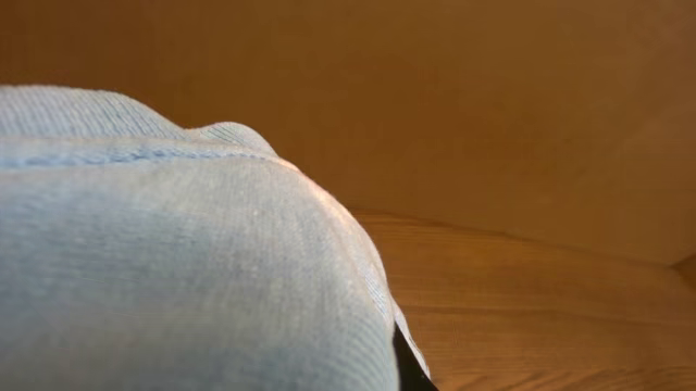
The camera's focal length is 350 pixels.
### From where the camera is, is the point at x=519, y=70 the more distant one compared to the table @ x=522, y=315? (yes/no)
No

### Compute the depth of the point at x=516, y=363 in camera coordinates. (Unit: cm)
48.5cm

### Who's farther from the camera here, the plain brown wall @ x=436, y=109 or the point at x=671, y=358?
The point at x=671, y=358

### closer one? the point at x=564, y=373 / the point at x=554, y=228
The point at x=564, y=373

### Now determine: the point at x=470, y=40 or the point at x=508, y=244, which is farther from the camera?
The point at x=508, y=244

